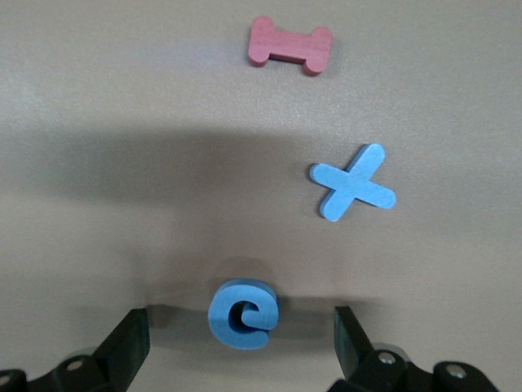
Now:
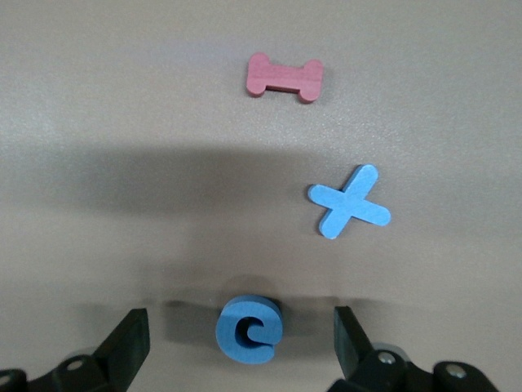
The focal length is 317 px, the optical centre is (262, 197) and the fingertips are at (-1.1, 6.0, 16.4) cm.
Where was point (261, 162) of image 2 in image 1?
[261, 138]
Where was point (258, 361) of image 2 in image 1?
[252, 347]
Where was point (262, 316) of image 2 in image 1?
[257, 300]
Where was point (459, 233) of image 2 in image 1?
[464, 219]
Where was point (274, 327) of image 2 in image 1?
[269, 311]
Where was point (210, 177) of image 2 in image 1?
[207, 154]
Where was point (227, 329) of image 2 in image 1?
[221, 314]
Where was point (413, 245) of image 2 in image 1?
[416, 230]
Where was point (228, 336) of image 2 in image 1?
[222, 320]
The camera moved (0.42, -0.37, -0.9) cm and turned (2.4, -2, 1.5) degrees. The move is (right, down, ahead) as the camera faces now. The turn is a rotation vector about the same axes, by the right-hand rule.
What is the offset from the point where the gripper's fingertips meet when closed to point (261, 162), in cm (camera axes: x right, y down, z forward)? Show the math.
Match in image 1: (261, 138)
Lens distortion: small
Corrected for the turn = (261, 138) rotated by (-2.4, 2, -1.5) degrees = (271, 152)
Parallax in x = 271 - 261 = 10 px
Pixels from centre = 271 - 262 = 9 px
Depth = (focal length · move right - pixels from centre · move ahead) / parallax = (317 · 0.42 - 9 · (-0.9)) / 10 = (133.14 - (-8.1)) / 10 = 141.24 / 10 = 14.1 cm
Right of the camera = (x - centre x) · depth / focal length = (261 - 262) · 14.1 / 317 = 0.0 cm
Down from the camera = (y - centre y) · depth / focal length = (162 - 197) · 14.1 / 317 = -1.6 cm
From the fingertips = (right, down, depth) - fingertips = (0.0, -1.6, 14.1) - (-1.1, 6.0, 16.4) = (1.1, -7.6, -2.3) cm
Between the fingers? no
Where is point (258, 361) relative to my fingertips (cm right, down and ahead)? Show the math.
Match in image 1: (252, 347)
Lens distortion: small
Corrected for the turn = (252, 347) rotated by (-2.4, 2, -1.5) degrees = (267, 364)
Parallax in x = 267 - 258 = 9 px, too small to triangulate
Depth by eye ≈ 14.9 cm
Right of the camera = (x - centre x) · depth / focal length = (258 - 262) · 14.9 / 317 = -0.2 cm
Down from the camera = (y - centre y) · depth / focal length = (361 - 197) · 14.9 / 317 = 7.7 cm
From the fingertips = (right, down, depth) - fingertips = (-0.2, 7.7, 14.9) - (-1.1, 6.0, 16.4) = (0.9, 1.7, -1.5) cm
Between the fingers? maybe
